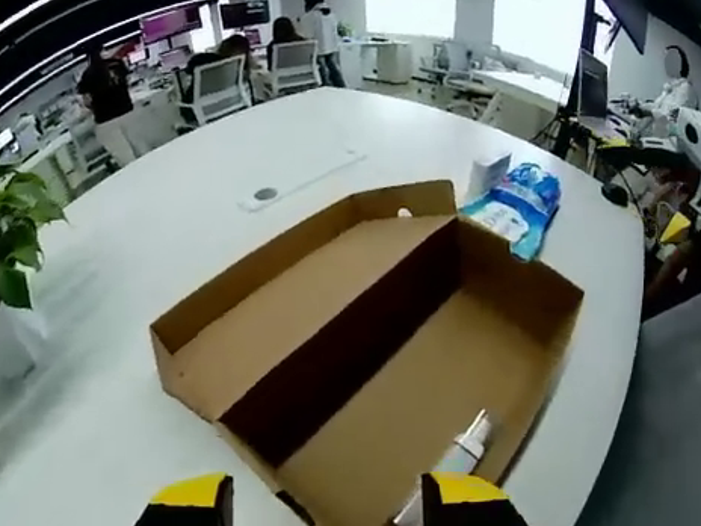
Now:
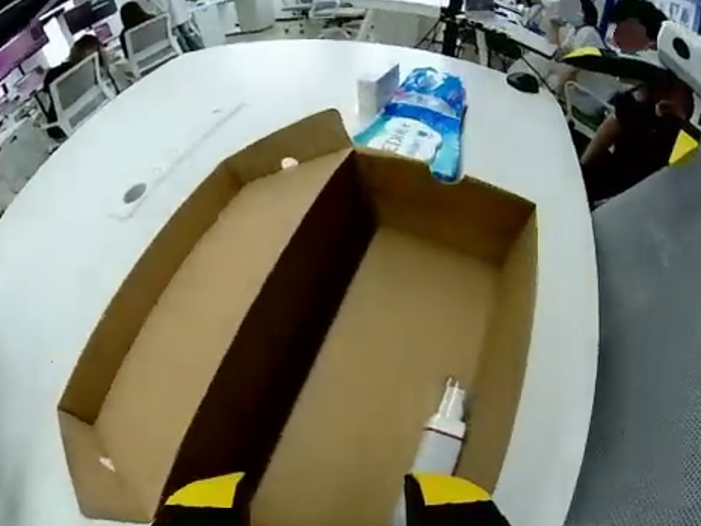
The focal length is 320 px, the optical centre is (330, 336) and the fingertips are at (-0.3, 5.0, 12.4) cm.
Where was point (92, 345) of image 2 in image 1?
[196, 296]
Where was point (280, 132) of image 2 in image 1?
[403, 187]
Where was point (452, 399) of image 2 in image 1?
[479, 427]
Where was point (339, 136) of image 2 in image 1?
[448, 204]
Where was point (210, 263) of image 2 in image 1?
[313, 272]
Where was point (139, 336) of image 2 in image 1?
[236, 307]
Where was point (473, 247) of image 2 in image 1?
[530, 320]
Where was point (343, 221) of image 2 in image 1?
[433, 272]
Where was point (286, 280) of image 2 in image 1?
[371, 303]
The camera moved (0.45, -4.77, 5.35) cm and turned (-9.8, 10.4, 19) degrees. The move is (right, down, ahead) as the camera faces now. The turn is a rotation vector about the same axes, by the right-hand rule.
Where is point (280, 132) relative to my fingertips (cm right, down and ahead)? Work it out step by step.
In image 1: (403, 187)
Lens distortion: too large to triangulate
Estimated depth: about 24.0 cm
Right of the camera: about -4.4 cm
Down from the camera: about -18.1 cm
Offset = (right, down, depth) - fingertips = (-4.4, -18.1, 24.0) - (-0.3, 5.0, 12.4) = (-4.1, -23.1, 11.6) cm
Would closing now pinch that exact spot? no
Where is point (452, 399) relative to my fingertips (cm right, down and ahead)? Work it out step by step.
In image 1: (479, 427)
Lens distortion: large, but it has little effect on this depth
With the camera's turn undone = (479, 427) rotated by (9.8, -10.4, -19) degrees = (422, 328)
Disparity in y = 328 - 399 = -71 px
Pixels from centre = 328 - 336 = -8 px
Depth = (focal length * move down - pixels from centre * move ahead) / disparity = (320 * (-4.77) - (-8) * 5.35) / (-71) = (-1526.4 - (-42.8)) / (-71) = -1483.6 / (-71) = 20.9 cm
Right of the camera: about 8.6 cm
Down from the camera: about 4.5 cm
Offset = (right, down, depth) - fingertips = (8.6, 4.5, 20.9) - (-0.3, 5.0, 12.4) = (8.9, -0.5, 8.5) cm
Would closing now pinch that exact spot? no
